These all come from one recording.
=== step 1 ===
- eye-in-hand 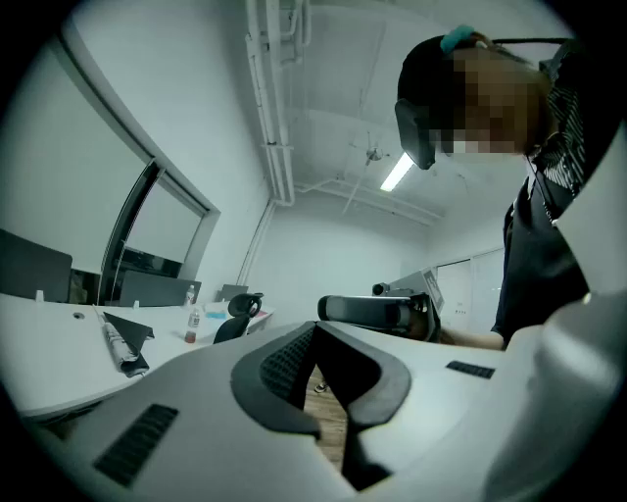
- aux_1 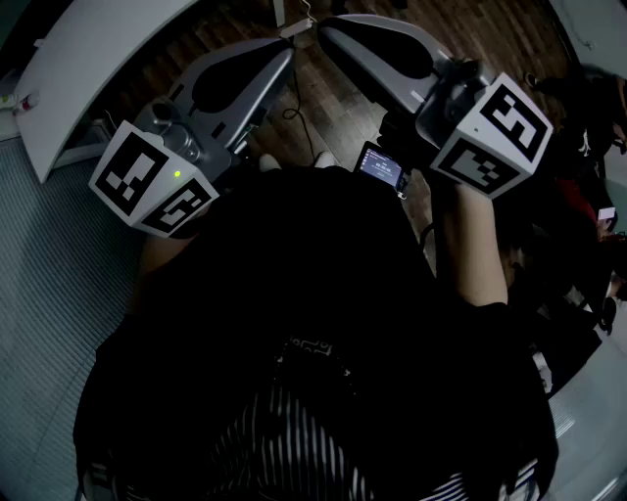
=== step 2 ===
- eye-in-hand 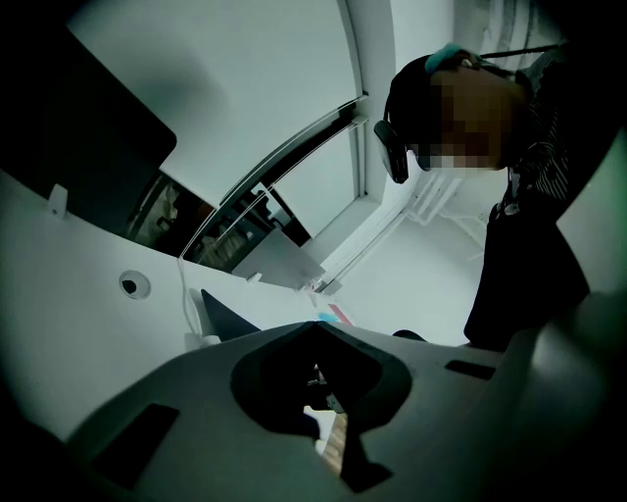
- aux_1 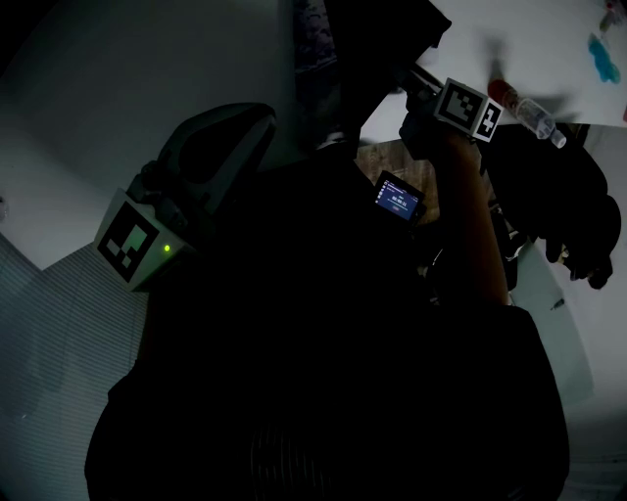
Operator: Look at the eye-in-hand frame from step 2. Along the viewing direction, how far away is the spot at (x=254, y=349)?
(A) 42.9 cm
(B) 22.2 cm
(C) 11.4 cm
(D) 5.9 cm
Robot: D
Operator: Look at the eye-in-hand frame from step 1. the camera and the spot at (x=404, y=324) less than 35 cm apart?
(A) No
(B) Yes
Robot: B
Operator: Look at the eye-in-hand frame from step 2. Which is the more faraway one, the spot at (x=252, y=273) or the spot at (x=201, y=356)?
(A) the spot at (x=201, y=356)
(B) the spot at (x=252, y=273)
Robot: B
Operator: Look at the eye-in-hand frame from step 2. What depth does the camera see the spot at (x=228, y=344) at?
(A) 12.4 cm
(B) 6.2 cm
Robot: B
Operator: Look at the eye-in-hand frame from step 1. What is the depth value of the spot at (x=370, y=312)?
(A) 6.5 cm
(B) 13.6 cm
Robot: B
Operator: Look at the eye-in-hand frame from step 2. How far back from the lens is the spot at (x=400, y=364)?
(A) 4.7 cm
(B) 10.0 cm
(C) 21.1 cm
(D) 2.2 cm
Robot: A
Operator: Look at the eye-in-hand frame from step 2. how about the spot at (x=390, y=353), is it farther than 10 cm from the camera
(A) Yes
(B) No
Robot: B
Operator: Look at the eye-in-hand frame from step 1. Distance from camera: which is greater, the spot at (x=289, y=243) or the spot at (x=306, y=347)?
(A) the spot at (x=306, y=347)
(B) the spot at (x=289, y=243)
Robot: B
